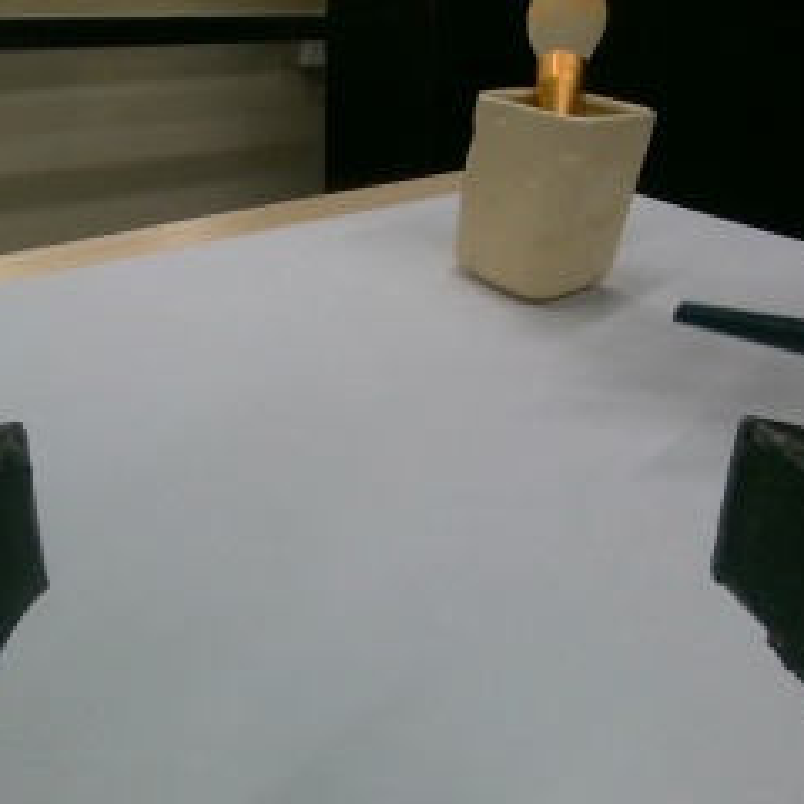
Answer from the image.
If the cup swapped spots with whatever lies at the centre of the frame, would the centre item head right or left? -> right
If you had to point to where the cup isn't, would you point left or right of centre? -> left
